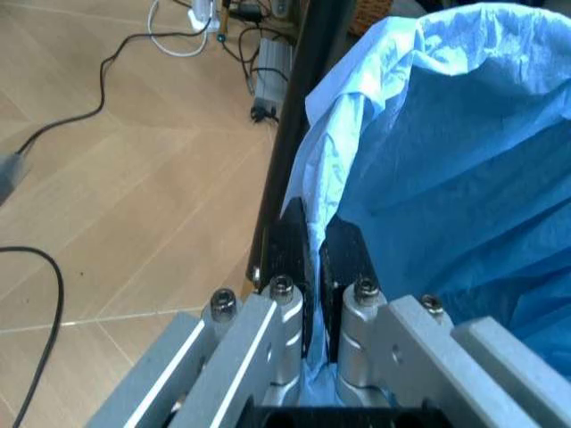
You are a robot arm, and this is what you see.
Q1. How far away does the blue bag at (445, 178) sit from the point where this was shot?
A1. I'd say 192 millimetres.

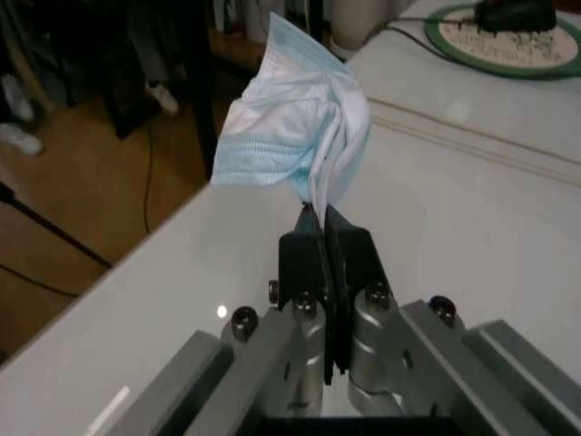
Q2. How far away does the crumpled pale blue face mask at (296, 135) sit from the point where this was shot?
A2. I'd say 148 millimetres.

